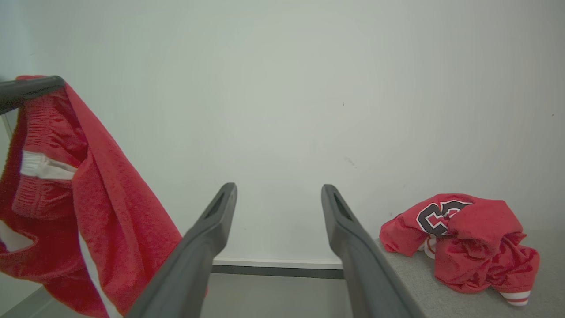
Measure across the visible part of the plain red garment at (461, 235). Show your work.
Real size ≈ 13.0 cm
Edges: (450, 287), (471, 196)
Apparent size = √((471 - 450)² + (287 - 196)²) = 93 px
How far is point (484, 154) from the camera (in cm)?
56.9
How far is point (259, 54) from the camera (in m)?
0.578
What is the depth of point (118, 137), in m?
0.715
